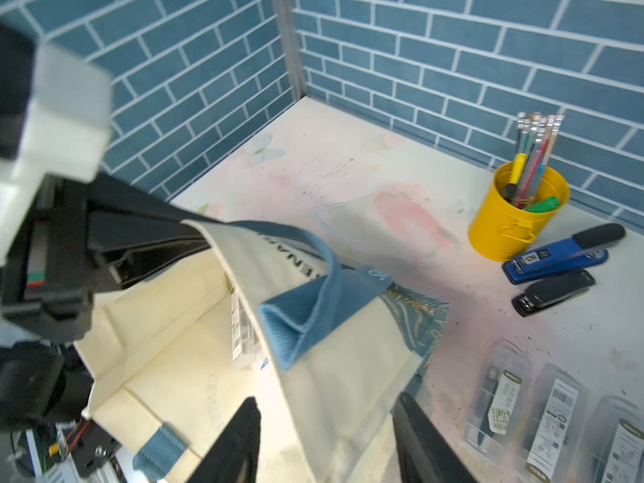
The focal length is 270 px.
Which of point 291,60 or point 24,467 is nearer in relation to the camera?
point 24,467

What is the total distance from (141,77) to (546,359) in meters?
0.795

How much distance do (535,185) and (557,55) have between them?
20.0 centimetres

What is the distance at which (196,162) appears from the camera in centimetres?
67.9

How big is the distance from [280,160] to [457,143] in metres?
0.408

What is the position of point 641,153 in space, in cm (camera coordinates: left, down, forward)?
(-47.0, -12.1, 40.6)

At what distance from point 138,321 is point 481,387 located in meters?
0.427

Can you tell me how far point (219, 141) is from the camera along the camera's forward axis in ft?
2.298

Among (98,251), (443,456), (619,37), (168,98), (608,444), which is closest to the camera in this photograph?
(443,456)

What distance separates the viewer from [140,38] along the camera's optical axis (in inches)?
19.16

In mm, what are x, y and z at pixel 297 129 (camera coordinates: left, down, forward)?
(66, -276, 728)

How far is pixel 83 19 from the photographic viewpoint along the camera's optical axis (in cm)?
42.4

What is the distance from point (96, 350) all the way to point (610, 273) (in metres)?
0.681

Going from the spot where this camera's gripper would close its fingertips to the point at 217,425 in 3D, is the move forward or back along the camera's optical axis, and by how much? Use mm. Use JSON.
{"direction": "forward", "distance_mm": 232}

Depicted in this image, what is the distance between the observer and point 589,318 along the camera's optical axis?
39.2 cm

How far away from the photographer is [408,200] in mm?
554

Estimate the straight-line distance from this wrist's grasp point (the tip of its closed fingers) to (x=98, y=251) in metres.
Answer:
0.132

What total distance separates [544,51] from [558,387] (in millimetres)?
458

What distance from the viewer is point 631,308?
0.392 m

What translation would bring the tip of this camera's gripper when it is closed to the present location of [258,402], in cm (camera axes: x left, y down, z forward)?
(8.6, 15.1, 26.8)

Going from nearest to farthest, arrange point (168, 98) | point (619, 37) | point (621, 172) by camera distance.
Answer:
1. point (619, 37)
2. point (621, 172)
3. point (168, 98)

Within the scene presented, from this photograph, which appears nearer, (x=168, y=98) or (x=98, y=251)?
(x=98, y=251)

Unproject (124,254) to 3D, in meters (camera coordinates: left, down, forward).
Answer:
(0.109, 0.007, 0.148)

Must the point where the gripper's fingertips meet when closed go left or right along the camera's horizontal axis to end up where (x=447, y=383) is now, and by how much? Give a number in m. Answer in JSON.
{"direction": "right", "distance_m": 0.173}

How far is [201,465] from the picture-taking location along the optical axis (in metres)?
0.063

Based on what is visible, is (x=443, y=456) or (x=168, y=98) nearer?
(x=443, y=456)

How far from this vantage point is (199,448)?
0.996ft
